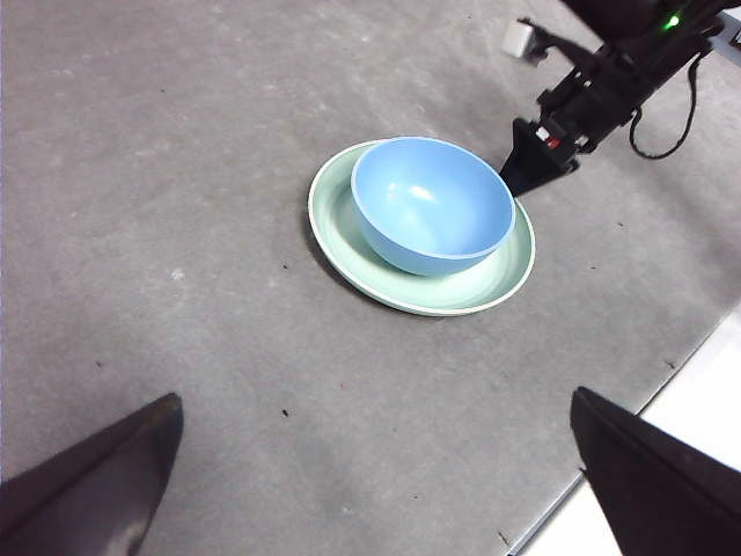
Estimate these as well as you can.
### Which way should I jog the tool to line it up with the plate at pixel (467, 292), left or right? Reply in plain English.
The plate? right.

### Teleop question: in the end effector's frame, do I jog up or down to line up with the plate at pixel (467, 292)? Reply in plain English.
For pointing at the plate at pixel (467, 292), the required vertical shift in the gripper's own frame is down.

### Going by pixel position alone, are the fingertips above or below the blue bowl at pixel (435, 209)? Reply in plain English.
In the 2D image, the fingertips are below the blue bowl at pixel (435, 209).

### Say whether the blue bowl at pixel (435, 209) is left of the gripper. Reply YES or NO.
NO

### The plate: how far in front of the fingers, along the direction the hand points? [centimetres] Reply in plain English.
I'd say 29.6 centimeters.

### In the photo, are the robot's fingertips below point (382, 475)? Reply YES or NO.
NO.

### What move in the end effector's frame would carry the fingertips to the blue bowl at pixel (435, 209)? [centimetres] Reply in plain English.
You'd move 5.0 centimeters right, 3.7 centimeters down and 36.4 centimeters forward.

